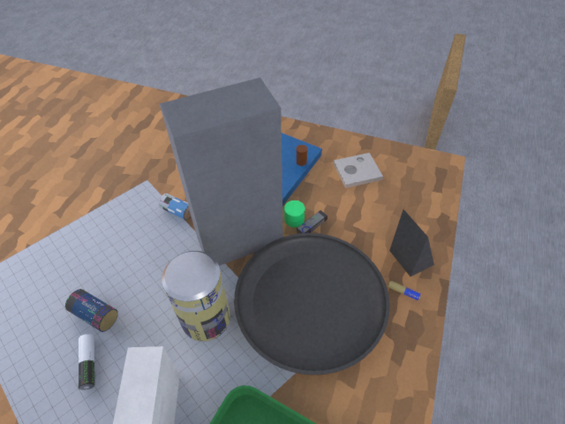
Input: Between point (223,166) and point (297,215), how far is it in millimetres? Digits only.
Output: 198
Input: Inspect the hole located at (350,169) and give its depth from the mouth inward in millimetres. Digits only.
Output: 8
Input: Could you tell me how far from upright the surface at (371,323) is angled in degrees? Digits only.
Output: 68
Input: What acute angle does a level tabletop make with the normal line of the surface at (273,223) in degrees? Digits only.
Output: 0
